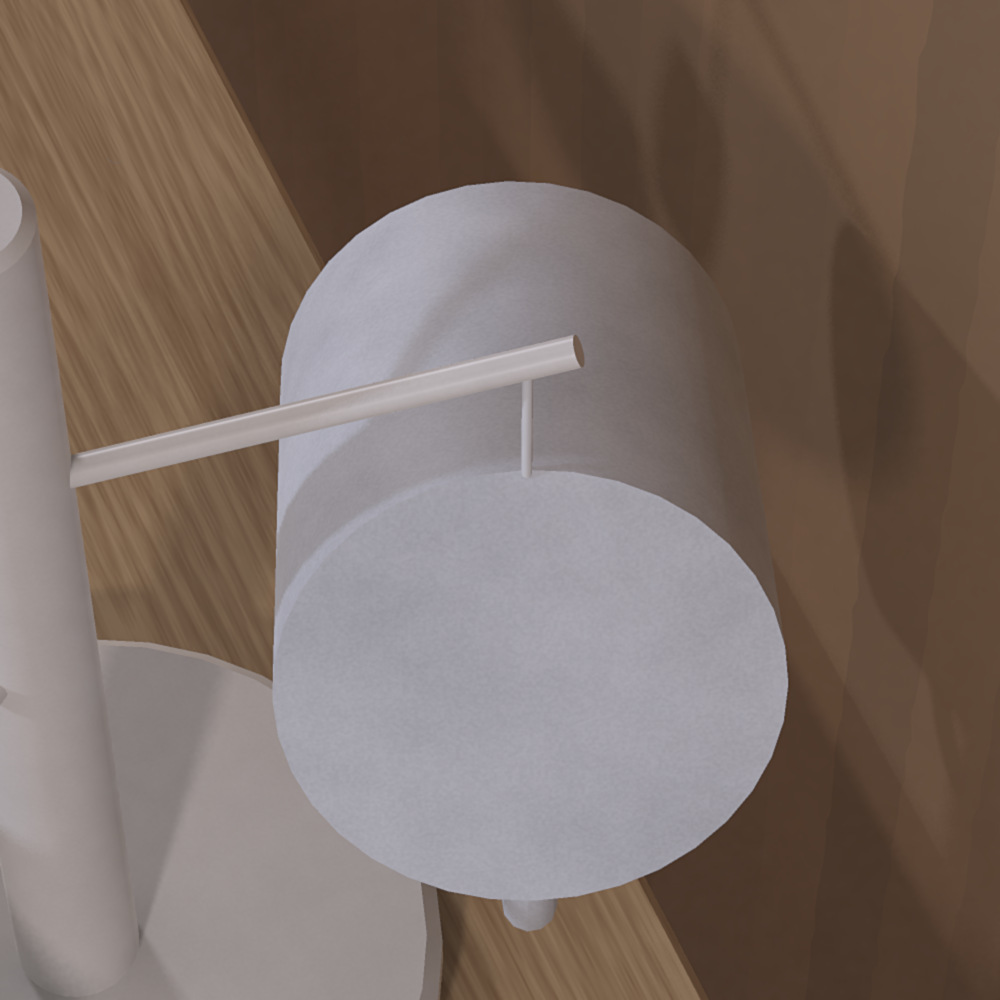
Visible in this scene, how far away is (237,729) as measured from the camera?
0.897 meters

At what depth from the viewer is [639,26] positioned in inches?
37.13

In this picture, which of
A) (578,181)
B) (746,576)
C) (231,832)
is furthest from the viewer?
(578,181)

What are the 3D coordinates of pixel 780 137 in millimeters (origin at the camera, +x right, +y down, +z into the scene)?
(55, -71, 881)

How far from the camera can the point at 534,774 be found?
2.519ft

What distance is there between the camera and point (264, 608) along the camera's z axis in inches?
36.56

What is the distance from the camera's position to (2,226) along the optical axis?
2.211 ft

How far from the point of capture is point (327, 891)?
2.876ft

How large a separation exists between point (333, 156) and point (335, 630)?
0.521 meters

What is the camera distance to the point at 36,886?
2.717ft

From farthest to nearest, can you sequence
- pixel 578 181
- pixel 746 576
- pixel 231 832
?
1. pixel 578 181
2. pixel 231 832
3. pixel 746 576

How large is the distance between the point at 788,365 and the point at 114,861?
0.616ft

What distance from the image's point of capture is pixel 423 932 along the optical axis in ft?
2.860

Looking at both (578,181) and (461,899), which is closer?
(461,899)

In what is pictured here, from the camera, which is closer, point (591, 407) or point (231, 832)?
point (591, 407)

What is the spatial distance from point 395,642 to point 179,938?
14.0 cm

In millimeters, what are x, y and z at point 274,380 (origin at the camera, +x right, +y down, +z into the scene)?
(-48, -25, 960)

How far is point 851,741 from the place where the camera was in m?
0.980

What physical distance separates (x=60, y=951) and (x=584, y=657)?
0.146 meters

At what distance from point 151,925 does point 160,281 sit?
6.50 inches

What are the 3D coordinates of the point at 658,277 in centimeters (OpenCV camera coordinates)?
(2.9, -4.0, 81.1)

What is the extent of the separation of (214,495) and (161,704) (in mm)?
61
